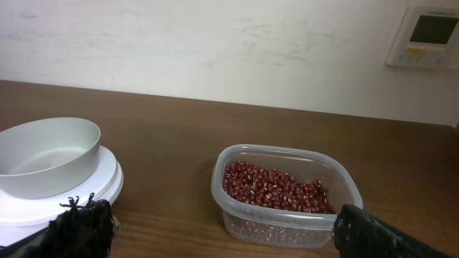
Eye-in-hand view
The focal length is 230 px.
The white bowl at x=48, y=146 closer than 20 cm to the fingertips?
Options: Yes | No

No

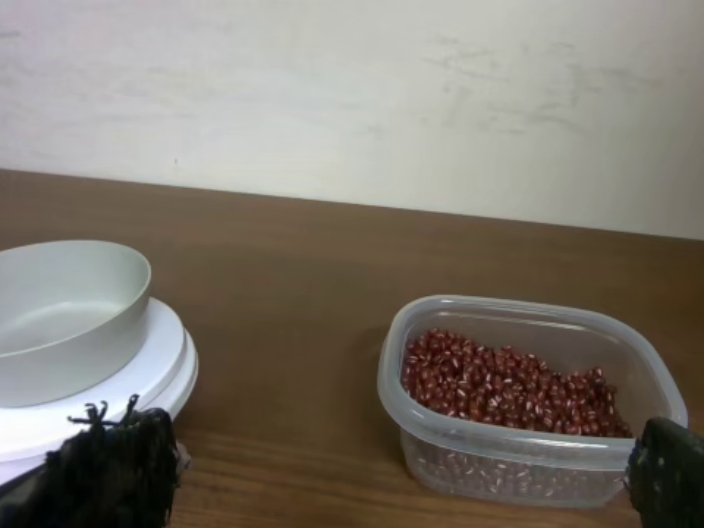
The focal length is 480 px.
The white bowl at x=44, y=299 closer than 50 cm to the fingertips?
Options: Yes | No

Yes

